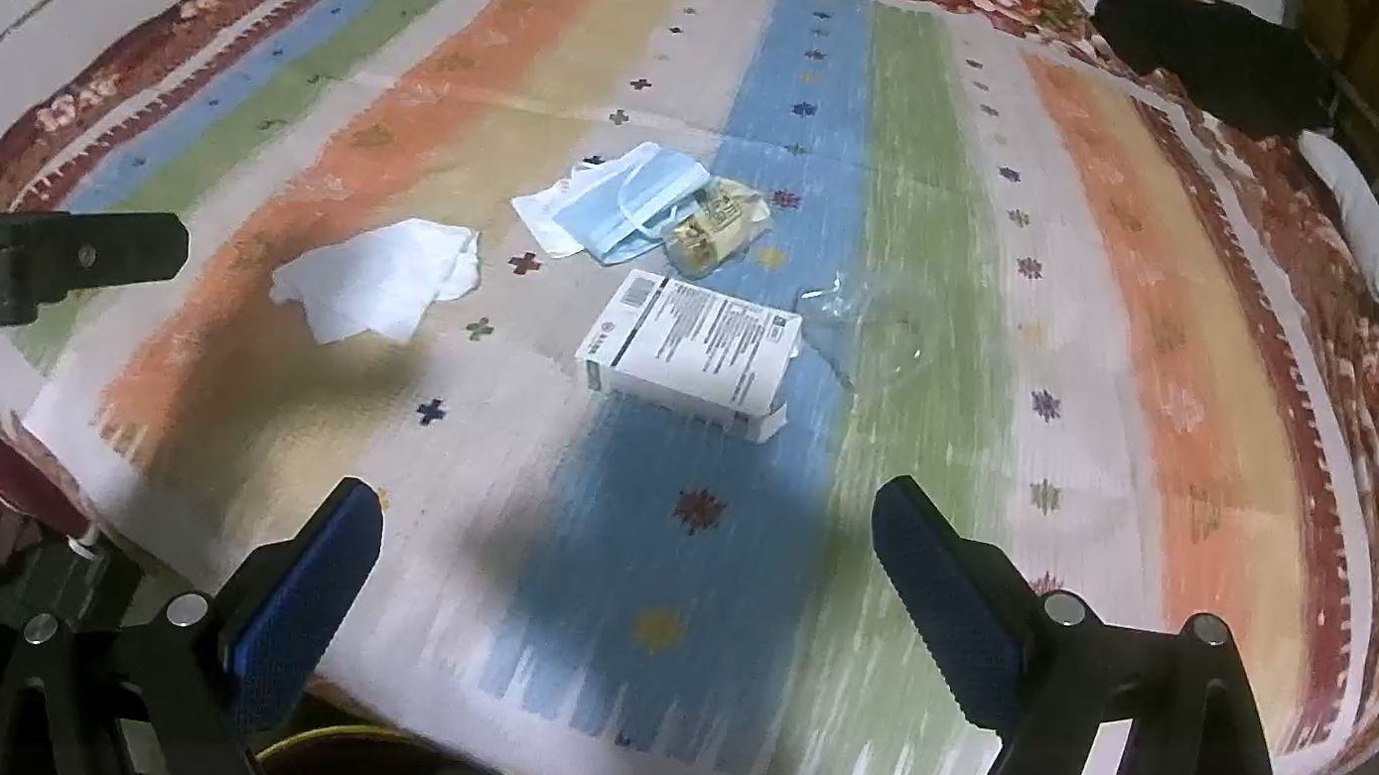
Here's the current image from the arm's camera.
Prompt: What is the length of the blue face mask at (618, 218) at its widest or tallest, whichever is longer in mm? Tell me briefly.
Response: 90 millimeters or so.

